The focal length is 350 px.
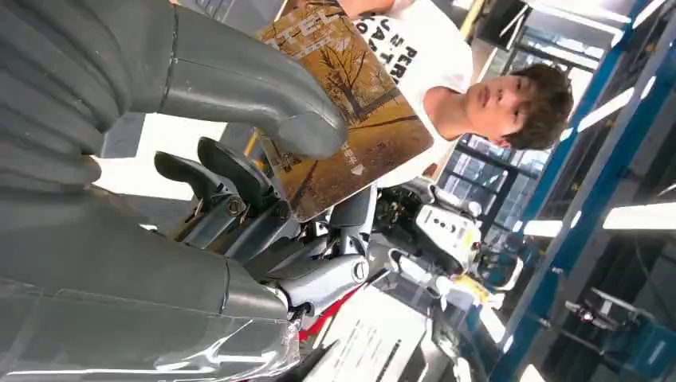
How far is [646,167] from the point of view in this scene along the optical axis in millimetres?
3301

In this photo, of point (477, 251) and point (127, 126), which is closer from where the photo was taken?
point (127, 126)

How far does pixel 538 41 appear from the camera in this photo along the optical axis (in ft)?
20.299

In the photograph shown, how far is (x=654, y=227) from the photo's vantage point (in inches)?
95.33

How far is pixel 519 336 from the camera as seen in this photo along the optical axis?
148.30 inches

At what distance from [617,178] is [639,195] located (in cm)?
34.5

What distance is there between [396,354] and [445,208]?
5387mm

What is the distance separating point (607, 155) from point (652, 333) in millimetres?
2639

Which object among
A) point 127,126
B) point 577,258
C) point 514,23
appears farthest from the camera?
point 577,258

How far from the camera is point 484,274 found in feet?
6.518

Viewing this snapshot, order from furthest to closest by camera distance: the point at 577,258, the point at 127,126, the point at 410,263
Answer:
the point at 577,258 > the point at 410,263 > the point at 127,126

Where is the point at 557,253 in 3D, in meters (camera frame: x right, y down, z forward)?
(2.366, 0.650, 3.698)

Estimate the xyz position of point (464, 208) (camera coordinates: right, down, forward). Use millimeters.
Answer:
(782, 91, 2145)

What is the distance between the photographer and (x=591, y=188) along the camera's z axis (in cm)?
361.3

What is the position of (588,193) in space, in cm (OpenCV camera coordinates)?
(264.8, 0.3, 361.9)

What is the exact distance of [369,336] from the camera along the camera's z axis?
6.669m

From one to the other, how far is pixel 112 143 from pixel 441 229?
177.7 centimetres

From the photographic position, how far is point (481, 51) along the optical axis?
2822 millimetres

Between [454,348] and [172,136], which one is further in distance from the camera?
[454,348]

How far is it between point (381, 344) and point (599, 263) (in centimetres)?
433.0

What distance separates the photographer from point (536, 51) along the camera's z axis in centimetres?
619.0

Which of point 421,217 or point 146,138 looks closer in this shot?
point 146,138

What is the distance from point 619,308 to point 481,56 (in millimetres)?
2057
